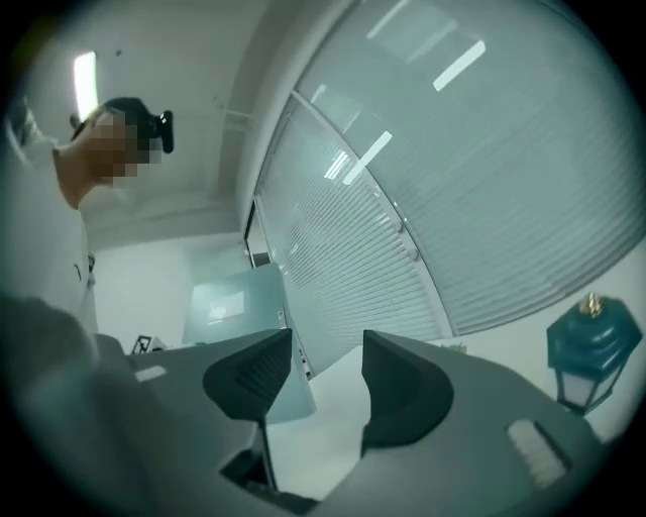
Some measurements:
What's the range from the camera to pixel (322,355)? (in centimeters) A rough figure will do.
90 centimeters
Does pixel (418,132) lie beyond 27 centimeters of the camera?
yes
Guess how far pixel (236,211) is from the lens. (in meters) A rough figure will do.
2.27 meters
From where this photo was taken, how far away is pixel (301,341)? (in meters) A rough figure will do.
1.11 meters
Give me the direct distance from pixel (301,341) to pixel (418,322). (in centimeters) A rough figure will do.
95 centimeters
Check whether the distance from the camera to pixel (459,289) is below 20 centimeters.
no
